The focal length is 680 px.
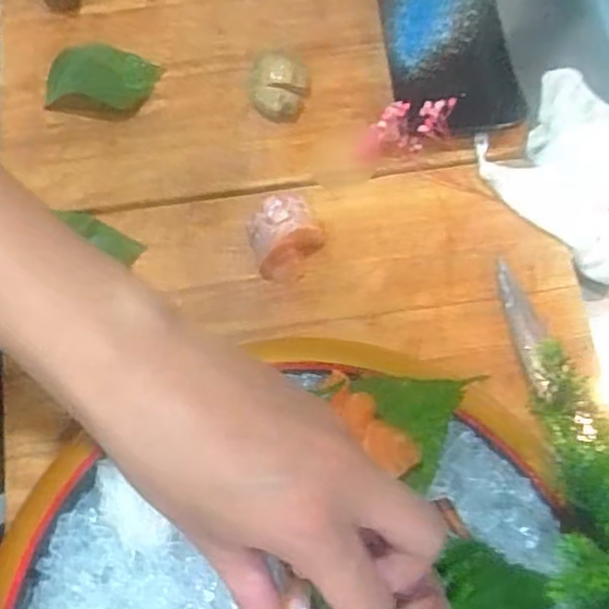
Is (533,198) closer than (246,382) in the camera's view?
No

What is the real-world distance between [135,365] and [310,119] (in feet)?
1.015

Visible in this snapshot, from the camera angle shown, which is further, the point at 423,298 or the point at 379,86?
the point at 379,86

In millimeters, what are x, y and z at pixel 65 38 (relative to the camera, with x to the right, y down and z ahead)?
(-184, -204, 532)

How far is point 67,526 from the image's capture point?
0.338 meters

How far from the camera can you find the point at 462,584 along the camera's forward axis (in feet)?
1.001

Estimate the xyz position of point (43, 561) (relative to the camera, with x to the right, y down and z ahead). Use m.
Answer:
(-0.131, 0.129, 0.331)

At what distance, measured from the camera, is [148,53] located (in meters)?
0.526

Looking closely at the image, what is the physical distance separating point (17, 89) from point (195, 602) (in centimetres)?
39.1

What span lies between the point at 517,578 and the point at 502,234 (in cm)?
24.4

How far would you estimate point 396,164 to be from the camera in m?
0.483

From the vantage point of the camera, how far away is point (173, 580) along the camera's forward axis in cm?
32.6

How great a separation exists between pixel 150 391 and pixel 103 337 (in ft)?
0.087

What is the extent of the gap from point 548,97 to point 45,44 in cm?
39.1

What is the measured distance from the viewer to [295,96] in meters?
0.494

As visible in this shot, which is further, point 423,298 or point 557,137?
point 557,137

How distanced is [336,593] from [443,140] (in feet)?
1.091

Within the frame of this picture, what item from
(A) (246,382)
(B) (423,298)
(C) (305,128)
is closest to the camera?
(A) (246,382)

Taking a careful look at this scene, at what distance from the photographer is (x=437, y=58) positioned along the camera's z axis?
1.698 ft

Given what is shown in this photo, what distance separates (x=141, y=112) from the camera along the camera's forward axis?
1.643ft

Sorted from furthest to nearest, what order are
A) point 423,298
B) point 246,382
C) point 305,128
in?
point 305,128 > point 423,298 > point 246,382

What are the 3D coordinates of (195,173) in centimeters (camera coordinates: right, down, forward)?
(-7.7, -9.2, 48.2)

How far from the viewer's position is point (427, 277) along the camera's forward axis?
45.5 centimetres
